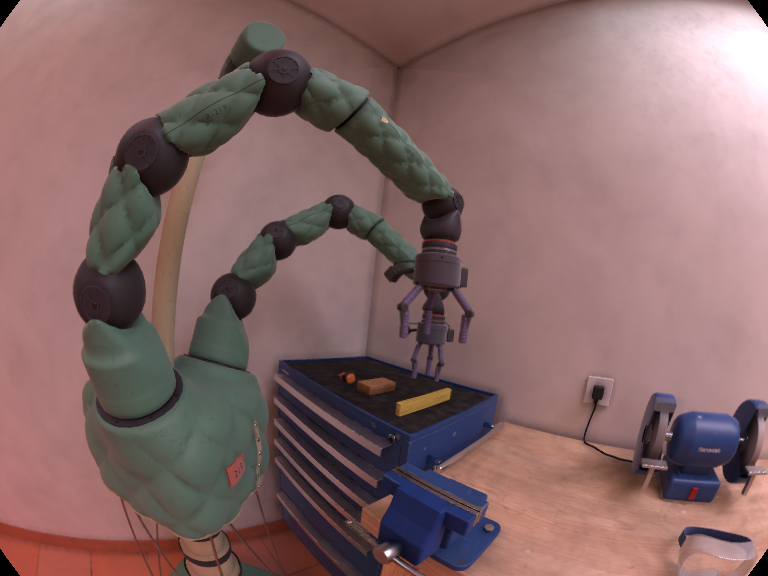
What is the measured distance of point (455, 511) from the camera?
24.8 centimetres

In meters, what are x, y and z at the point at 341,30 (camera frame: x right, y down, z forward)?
(-0.246, -1.488, 1.118)

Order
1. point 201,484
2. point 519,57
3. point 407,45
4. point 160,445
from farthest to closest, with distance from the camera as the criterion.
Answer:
point 407,45 → point 519,57 → point 201,484 → point 160,445

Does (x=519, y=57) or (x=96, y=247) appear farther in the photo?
(x=519, y=57)

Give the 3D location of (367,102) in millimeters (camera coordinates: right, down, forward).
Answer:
(-23, -256, 328)

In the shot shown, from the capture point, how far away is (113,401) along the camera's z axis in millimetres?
225

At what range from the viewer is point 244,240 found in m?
0.935

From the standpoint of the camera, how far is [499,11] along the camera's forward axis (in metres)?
0.836

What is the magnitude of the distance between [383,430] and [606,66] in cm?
143.5

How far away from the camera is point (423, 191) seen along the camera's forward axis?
429 millimetres

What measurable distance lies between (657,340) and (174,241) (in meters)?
1.184

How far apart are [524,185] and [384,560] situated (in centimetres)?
106.2

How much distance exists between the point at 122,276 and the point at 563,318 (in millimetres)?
1006

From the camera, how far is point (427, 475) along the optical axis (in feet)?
1.082

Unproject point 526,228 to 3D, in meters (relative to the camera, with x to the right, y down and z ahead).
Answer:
(0.482, -0.201, 0.848)

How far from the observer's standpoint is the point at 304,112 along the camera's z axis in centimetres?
31.4

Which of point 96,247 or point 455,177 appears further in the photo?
point 455,177

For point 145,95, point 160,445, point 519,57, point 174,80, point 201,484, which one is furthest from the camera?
point 519,57

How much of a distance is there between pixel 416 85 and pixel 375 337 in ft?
4.645

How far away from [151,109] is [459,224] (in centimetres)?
110.9

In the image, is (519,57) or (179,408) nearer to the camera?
(179,408)

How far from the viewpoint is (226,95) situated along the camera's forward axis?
0.231 m

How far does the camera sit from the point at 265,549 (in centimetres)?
81.9
